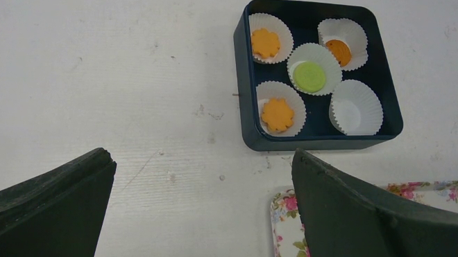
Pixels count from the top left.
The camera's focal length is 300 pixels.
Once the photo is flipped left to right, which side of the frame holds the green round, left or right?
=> left
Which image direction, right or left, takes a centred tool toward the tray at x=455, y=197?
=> right
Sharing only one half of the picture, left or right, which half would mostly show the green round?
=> right
